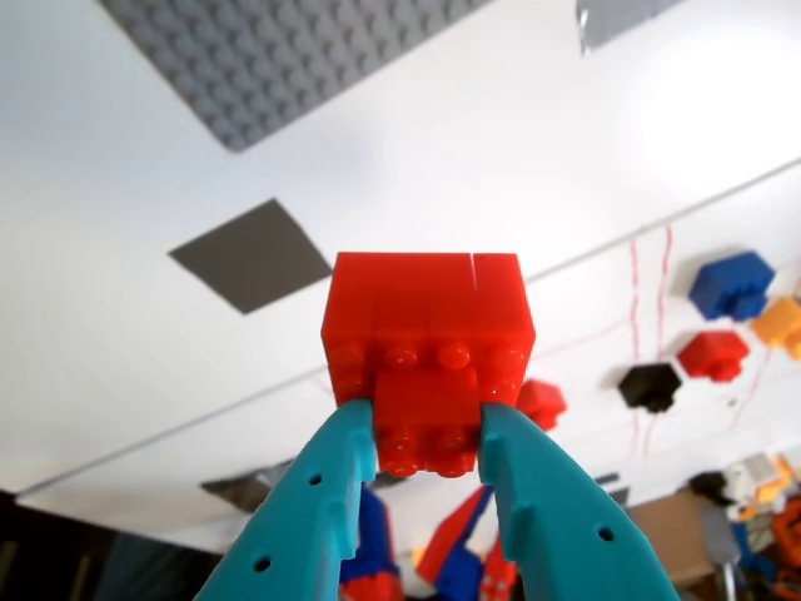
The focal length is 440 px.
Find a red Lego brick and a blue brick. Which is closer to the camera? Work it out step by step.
Red Lego brick: at (714, 356), depth: about 28.5 cm
Blue brick: at (730, 287), depth: about 23.4 cm
Depths: 23.4 < 28.5
Closer to the camera: blue brick
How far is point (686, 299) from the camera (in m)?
0.265
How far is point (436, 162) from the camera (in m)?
0.170
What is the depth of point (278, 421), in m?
0.299
